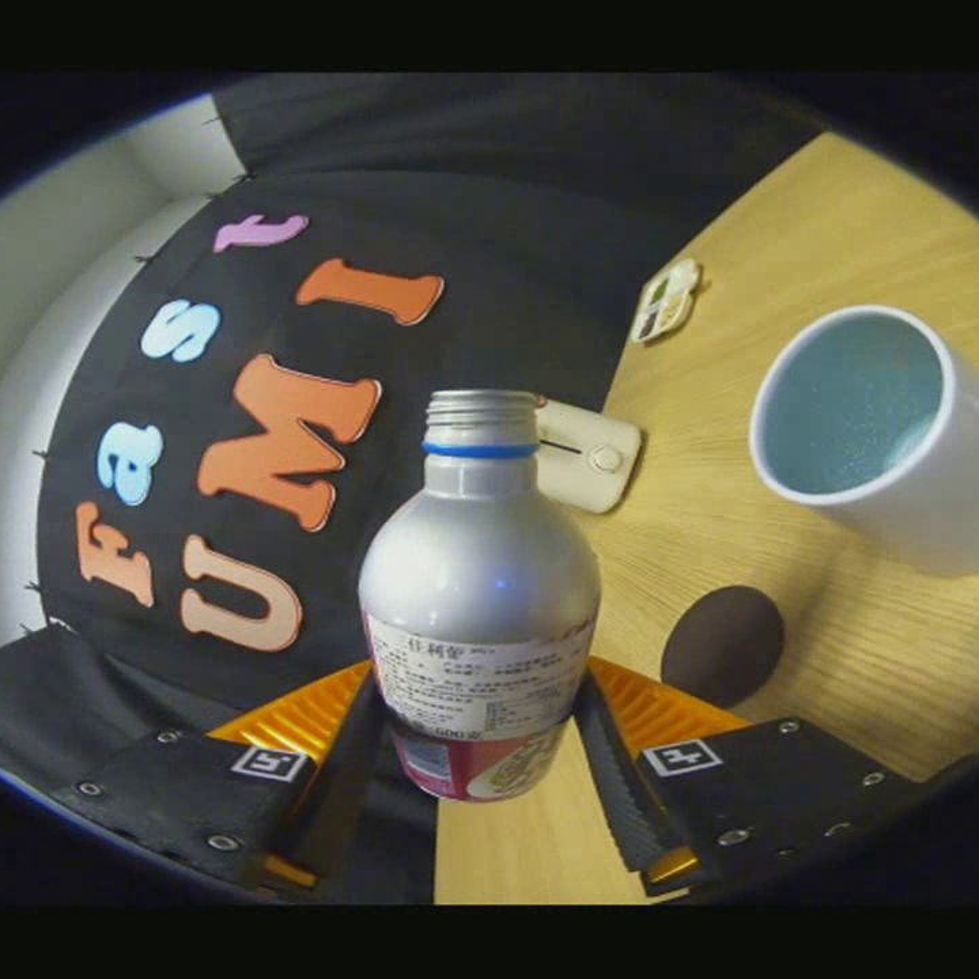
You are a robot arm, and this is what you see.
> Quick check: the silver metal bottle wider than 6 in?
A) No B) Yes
A
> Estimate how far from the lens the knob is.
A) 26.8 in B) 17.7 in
B
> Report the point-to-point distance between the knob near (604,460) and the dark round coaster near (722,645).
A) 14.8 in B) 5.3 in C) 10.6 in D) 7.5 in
C
